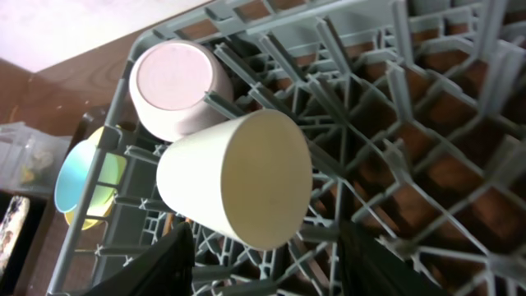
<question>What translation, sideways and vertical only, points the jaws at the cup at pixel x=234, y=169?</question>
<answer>Left 0.5 inches; up 0.4 inches.</answer>
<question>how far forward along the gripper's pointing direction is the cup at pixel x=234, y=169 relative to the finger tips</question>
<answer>1.4 inches.</answer>
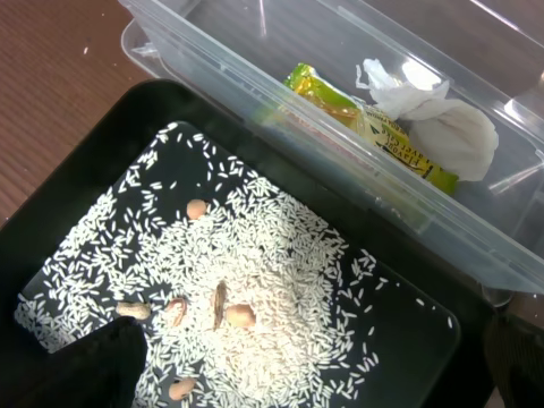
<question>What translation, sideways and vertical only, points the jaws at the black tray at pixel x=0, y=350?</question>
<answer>Left 7.2 inches; down 3.9 inches.</answer>
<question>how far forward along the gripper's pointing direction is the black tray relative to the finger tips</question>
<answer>3.3 inches.</answer>
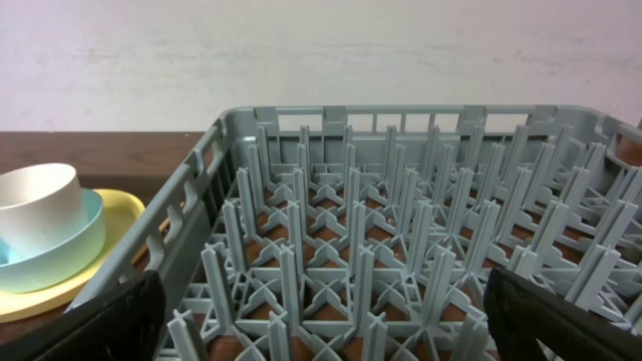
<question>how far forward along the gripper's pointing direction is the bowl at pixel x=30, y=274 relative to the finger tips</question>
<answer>5.7 inches.</answer>
